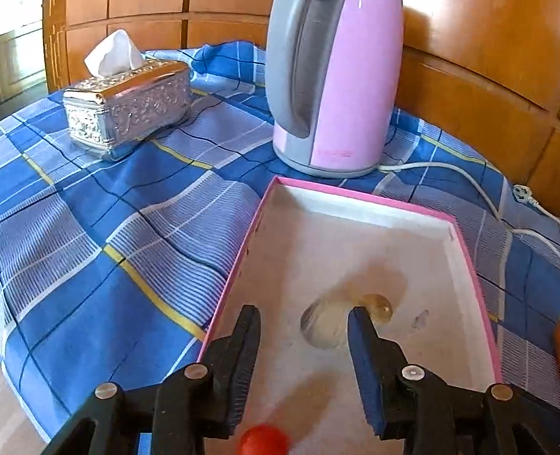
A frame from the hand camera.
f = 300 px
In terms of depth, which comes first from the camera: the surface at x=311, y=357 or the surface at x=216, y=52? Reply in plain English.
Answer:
The surface at x=311, y=357 and the surface at x=216, y=52 differ in depth, and the closer of them is the surface at x=311, y=357.
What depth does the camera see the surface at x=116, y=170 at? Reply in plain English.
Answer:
The surface at x=116, y=170 sits 32.8 cm from the camera.
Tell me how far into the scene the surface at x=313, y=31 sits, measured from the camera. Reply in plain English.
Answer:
In this image, the depth of the surface at x=313, y=31 is roughly 24.2 cm.
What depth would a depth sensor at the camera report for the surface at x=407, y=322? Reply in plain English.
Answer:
In this image, the depth of the surface at x=407, y=322 is roughly 20.8 cm.
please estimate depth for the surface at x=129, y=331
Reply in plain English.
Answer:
The distance between the lens and the surface at x=129, y=331 is 18.0 cm.
